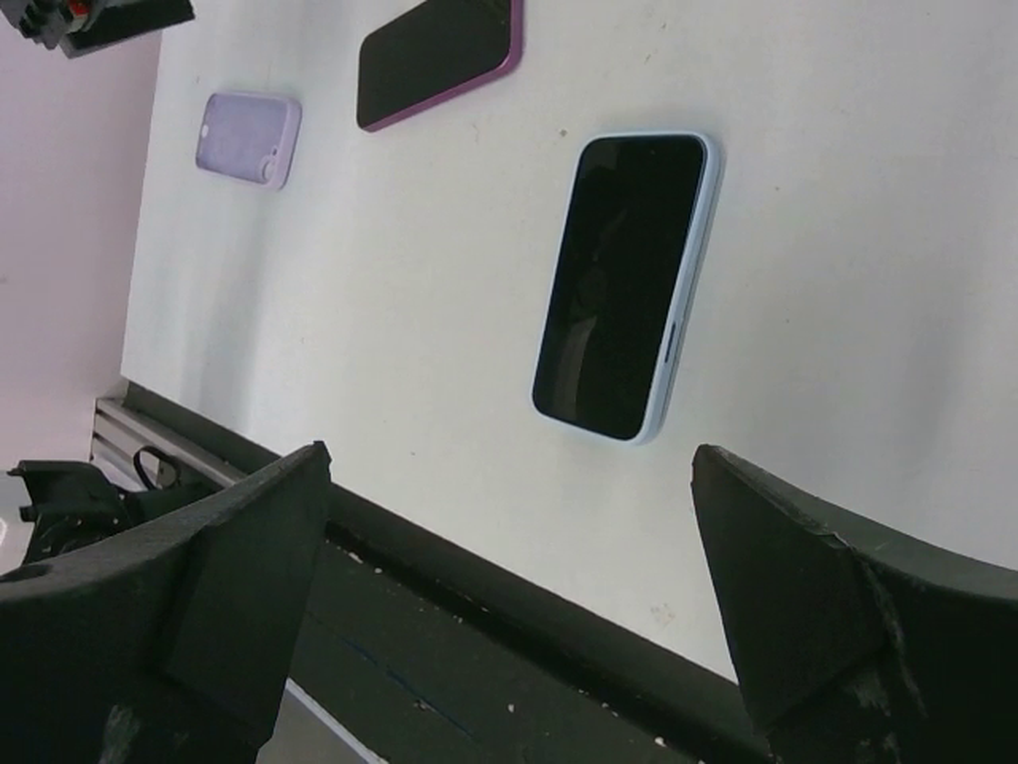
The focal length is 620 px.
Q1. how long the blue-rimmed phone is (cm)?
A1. ~14.7 centimeters

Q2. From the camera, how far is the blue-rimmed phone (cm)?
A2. ~30.0 centimeters

